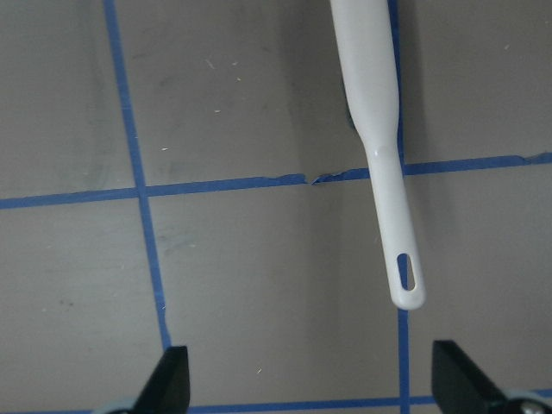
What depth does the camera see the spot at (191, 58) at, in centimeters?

Approximately 34.6 centimeters

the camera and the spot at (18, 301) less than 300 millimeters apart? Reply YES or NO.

NO

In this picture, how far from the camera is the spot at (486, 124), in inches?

Approximately 13.6 inches

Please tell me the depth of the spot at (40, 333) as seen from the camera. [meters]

Approximately 0.415 meters

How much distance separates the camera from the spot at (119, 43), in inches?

Approximately 13.7 inches

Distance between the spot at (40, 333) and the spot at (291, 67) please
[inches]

Approximately 14.5 inches

